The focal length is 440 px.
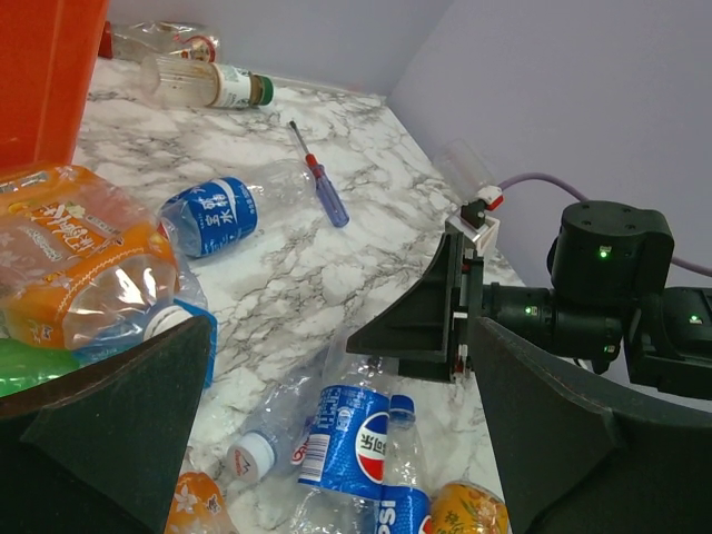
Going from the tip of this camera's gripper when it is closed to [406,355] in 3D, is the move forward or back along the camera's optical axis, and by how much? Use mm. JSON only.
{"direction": "forward", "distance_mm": 169}

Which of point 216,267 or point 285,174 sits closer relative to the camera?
point 216,267

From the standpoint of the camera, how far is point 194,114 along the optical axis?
55.6 cm

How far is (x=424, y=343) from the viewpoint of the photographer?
326 millimetres

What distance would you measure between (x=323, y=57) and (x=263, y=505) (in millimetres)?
699

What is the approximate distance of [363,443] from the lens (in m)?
0.330

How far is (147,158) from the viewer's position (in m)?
0.471

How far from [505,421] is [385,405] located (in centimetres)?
24.9

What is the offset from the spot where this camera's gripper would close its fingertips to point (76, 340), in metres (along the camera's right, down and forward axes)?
(-0.160, 0.021, 0.105)

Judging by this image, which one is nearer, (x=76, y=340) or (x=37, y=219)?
(x=76, y=340)

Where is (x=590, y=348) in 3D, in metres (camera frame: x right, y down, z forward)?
(0.174, 0.058, 0.327)

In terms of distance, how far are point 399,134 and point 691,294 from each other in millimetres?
628

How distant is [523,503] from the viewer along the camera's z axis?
0.338 feet

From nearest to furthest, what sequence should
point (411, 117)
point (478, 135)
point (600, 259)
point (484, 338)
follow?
point (484, 338) → point (600, 259) → point (478, 135) → point (411, 117)

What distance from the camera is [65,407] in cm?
7.6

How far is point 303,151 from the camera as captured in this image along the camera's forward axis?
0.638 metres

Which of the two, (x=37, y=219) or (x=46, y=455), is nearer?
(x=46, y=455)

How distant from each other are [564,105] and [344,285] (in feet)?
1.636

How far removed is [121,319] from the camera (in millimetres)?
259

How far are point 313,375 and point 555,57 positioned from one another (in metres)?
0.651

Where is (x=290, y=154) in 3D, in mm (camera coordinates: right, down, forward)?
(-98, -168, 619)

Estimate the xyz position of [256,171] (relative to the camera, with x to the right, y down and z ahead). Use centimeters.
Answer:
(-13.2, -12.8, 55.6)

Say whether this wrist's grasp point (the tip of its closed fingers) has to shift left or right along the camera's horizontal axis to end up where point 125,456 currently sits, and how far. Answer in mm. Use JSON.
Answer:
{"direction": "left", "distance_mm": 45}

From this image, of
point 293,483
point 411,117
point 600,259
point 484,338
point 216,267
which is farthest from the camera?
point 411,117

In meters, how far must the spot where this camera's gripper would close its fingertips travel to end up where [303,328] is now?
0.309

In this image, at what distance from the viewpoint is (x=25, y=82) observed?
0.282 m
